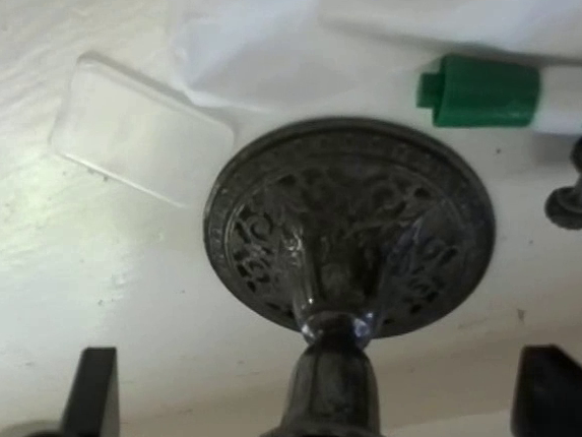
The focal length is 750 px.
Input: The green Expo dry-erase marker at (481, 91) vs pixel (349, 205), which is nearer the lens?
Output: The green Expo dry-erase marker at (481, 91) is in front.
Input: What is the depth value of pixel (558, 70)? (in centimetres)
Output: It's 20.3 cm away.
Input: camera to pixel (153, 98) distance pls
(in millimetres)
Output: I'd estimate 226 mm.
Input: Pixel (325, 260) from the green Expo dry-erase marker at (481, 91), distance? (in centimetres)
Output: I'd say 6.5 cm.
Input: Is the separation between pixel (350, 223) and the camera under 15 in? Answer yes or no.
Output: Yes
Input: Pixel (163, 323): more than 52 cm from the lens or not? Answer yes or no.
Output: No
